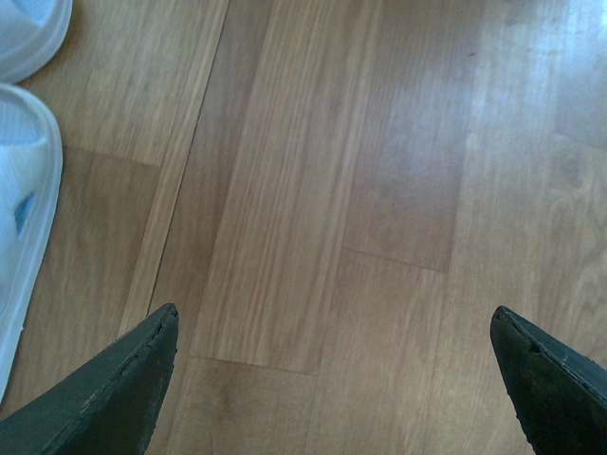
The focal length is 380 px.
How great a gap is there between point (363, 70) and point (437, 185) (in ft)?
0.407

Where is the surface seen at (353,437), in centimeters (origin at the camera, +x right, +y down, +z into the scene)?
(4.0, 16.6, 30.3)

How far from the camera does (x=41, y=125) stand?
25.4 cm

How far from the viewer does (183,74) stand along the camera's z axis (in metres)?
0.302

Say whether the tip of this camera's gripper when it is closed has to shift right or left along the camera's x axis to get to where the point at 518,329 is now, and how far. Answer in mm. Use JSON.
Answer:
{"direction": "right", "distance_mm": 43}

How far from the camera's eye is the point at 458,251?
1.124 ft

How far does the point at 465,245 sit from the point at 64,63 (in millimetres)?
362

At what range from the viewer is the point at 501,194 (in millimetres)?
359

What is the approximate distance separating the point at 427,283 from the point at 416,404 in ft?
0.336

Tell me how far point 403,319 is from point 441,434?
0.104 metres

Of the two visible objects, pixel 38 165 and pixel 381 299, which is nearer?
pixel 38 165

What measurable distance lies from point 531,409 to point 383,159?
27.3cm

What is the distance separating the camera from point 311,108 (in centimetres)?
32.5

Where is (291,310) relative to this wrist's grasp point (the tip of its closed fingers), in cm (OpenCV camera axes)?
(-1.7, 4.1, 20.2)

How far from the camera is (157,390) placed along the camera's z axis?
0.087 metres

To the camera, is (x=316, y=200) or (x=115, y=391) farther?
(x=316, y=200)

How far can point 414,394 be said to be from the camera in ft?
1.046

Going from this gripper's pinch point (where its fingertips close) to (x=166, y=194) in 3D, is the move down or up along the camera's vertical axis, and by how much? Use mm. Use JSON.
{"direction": "up", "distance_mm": 51}

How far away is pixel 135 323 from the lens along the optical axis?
27.5 cm

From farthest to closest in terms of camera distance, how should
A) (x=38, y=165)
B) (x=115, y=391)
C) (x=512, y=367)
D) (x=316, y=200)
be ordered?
(x=316, y=200)
(x=38, y=165)
(x=512, y=367)
(x=115, y=391)

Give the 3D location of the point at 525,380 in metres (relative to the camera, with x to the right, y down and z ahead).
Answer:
(0.051, 0.034, 0.086)

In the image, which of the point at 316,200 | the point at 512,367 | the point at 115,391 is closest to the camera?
the point at 115,391

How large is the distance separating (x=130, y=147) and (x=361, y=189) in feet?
0.620

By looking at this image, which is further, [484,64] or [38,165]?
[484,64]

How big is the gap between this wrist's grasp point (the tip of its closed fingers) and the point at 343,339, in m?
0.221

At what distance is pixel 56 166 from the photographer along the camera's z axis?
0.264 m

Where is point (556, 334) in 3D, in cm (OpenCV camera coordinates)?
(24.3, 9.9, 36.0)
